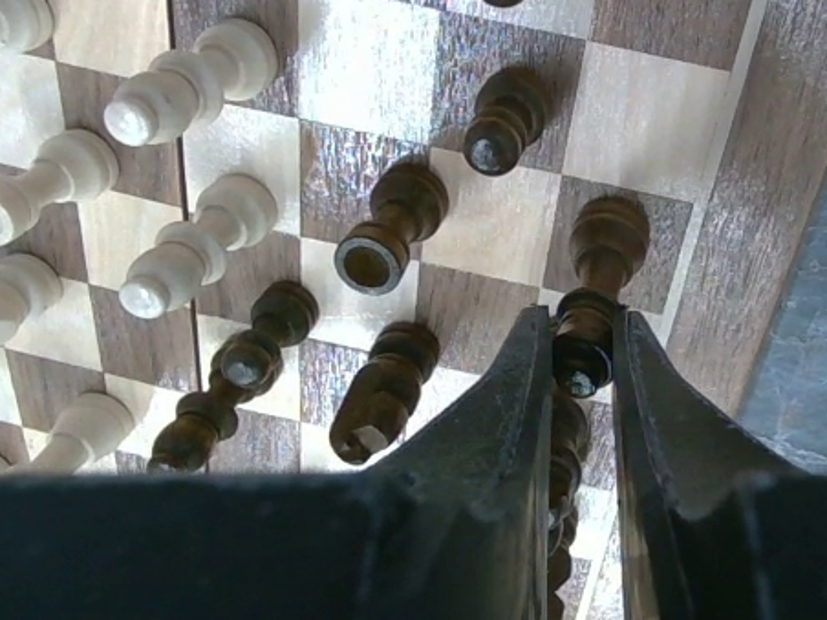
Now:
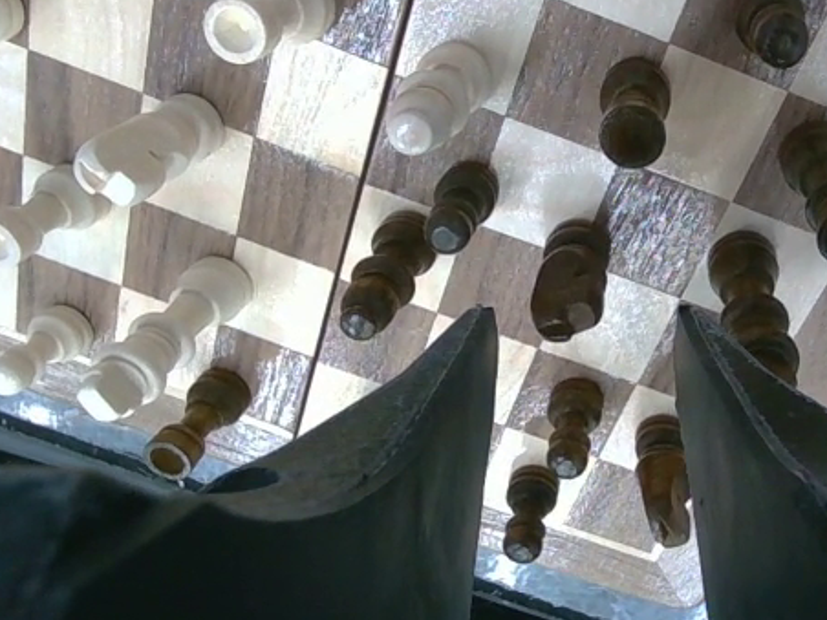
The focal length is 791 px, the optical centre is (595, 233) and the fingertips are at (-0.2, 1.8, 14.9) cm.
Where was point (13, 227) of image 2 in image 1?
out of view
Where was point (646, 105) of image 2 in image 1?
[387, 227]
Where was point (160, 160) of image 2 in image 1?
out of view
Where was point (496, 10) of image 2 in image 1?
[258, 139]
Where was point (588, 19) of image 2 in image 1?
[347, 135]
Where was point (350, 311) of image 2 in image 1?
[159, 458]
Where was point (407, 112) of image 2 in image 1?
[138, 278]
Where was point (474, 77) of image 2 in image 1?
[247, 210]
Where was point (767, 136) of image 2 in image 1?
[556, 220]
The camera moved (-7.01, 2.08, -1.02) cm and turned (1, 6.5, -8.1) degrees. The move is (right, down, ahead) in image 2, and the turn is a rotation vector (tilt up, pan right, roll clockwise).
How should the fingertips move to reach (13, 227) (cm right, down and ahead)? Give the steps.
In image 1: out of view, so can't triangulate
Estimated depth ≈ 18.4 cm
Right of the camera ≈ -13.7 cm
Down from the camera ≈ -0.1 cm
From the fingertips = (right, down, depth) - fingertips = (-13.7, -0.1, 18.4) - (-0.2, 1.8, 14.9) = (-13.5, -1.9, 3.5) cm
Between the fingers? no
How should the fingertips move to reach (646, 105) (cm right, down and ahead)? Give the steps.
In image 1: (387, 227)
Lens distortion: small
Without the rotation = (387, 227) rotated by (-1, -6.5, 8.1) degrees = (290, 204)
Shift in x = 290 - 646 = -356 px
Pixels from centre = 290 - 595 = -305 px
Depth = (focal length × move right - pixels from centre × move ahead) / shift = (791 × (-7.01) - (-305) × (-1.02)) / (-356) = (-5544.91 - 311.1) / (-356) = -5856.01 / (-356) = 16.4 cm
Right of the camera = (x - centre x) × depth / focal length = (646 - 595) × 16.4 / 791 = 1.1 cm
Down from the camera = (y - centre y) × depth / focal length = (105 - 233) × 16.4 / 791 = -2.7 cm
From the fingertips = (right, down, depth) - fingertips = (1.1, -2.7, 16.4) - (-0.2, 1.8, 14.9) = (1.3, -4.5, 1.5) cm
Between the fingers? no
